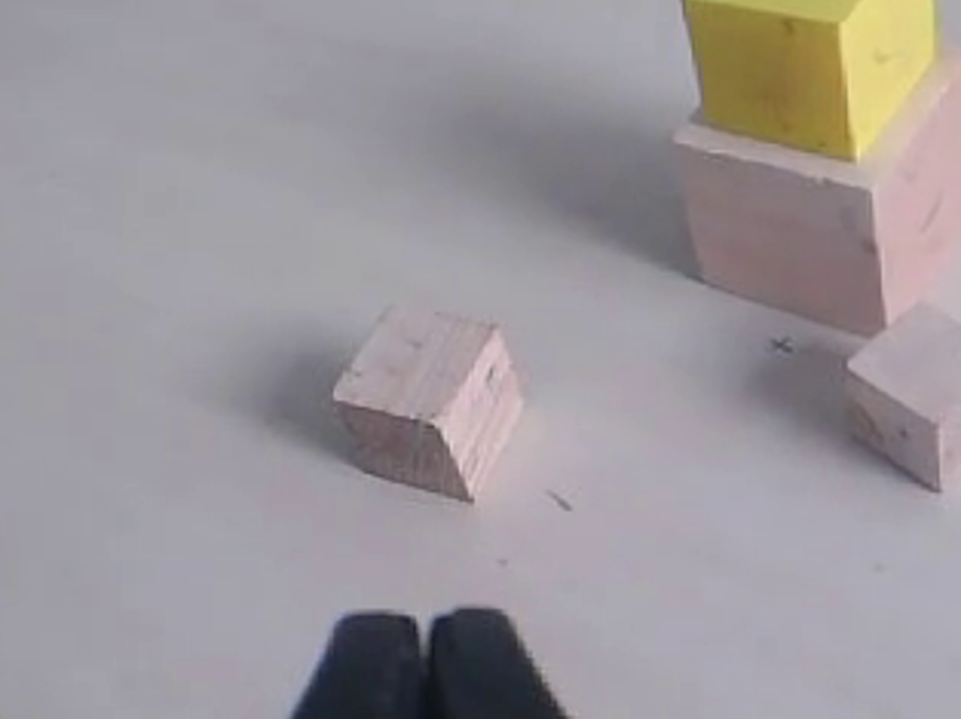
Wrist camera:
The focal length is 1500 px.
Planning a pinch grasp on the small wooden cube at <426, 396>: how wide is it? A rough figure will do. Roughly 3in.
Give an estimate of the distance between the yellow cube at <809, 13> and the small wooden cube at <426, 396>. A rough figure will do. Roughly 7in.
